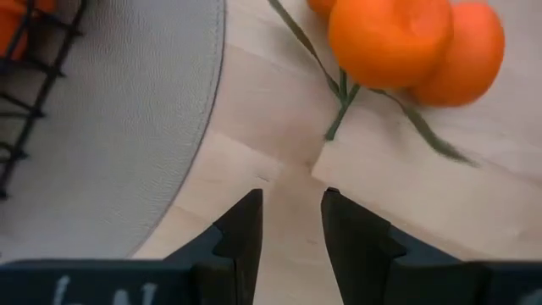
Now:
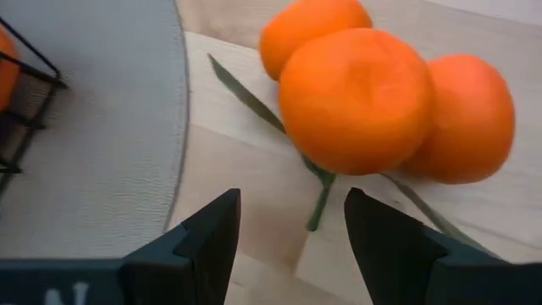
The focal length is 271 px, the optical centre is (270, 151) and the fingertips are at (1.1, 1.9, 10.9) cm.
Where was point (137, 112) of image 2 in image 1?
[175, 27]
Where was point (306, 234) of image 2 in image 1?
[323, 143]
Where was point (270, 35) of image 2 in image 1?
out of view
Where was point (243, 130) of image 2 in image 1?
[274, 52]
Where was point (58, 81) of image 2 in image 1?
out of view
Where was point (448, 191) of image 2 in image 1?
[439, 116]
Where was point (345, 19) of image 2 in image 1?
out of view
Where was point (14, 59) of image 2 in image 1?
out of view
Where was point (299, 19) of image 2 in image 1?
out of view
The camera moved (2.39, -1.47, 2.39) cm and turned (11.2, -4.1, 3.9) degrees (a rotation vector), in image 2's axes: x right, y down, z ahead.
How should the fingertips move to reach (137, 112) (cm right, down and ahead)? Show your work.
In image 1: (175, 27)
Lens distortion: small
Corrected for the turn = (175, 27) rotated by (-11.2, 4.1, -3.9) degrees = (196, 94)
Disparity in x = 196 - 137 = 59 px
Pixels from centre = 196 - 270 = -74 px
Depth = (focal length × move right - pixels from centre × move ahead) / disparity = (271 × 2.39 - (-74) × 2.39) / 59 = (647.69 - (-176.86)) / 59 = 824.55 / 59 = 14.0 cm
Right of the camera = (x - centre x) × depth / focal length = (137 - 270) × 14.0 / 271 = -6.9 cm
Down from the camera = (y - centre y) × depth / focal length = (112 - 151) × 14.0 / 271 = -2.0 cm
Offset = (right, down, depth) - fingertips = (-6.9, -2.0, 14.0) - (1.1, 1.9, 10.9) = (-8.0, -3.9, 3.1) cm
Between the fingers? no
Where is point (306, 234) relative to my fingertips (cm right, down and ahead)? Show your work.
In image 1: (323, 143)
Lens distortion: small
Corrected for the turn = (323, 143) rotated by (-11.2, 4.1, -3.9) degrees = (345, 192)
Disparity in y = 192 - 234 = -42 px
Pixels from centre = 192 - 151 = 41 px
Depth = (focal length × move down - pixels from centre × move ahead) / disparity = (271 × (-1.47) - 41 × 2.39) / (-42) = (-398.37 - 97.99) / (-42) = -496.36 / (-42) = 11.8 cm
Right of the camera = (x - centre x) × depth / focal length = (306 - 270) × 11.8 / 271 = 1.6 cm
Down from the camera = (y - centre y) × depth / focal length = (234 - 151) × 11.8 / 271 = 3.6 cm
Offset = (right, down, depth) - fingertips = (1.6, 3.6, 11.8) - (1.1, 1.9, 10.9) = (0.5, 1.7, 0.9) cm
Between the fingers? no
